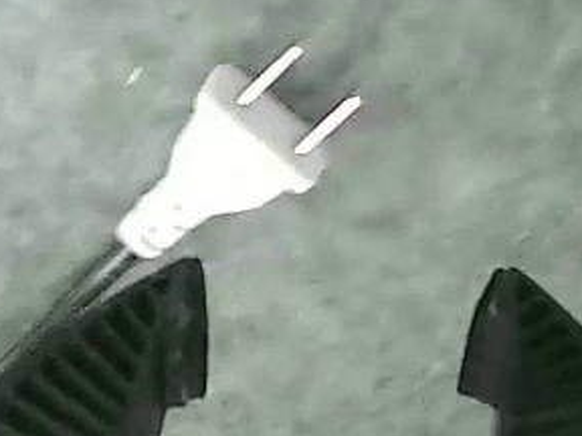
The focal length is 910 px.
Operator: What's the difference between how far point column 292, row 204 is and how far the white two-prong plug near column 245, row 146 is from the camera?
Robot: by 2.2 cm
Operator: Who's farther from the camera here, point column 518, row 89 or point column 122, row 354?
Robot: It's point column 518, row 89.
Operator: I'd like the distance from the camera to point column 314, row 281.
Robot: The depth is 17.8 cm.
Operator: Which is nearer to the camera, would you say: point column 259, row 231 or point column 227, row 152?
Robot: Point column 227, row 152 is in front.
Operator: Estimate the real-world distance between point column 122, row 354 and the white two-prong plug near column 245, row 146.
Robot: About 4.7 cm, straight-line.
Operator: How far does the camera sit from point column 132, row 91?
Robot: It's about 15.7 cm away.
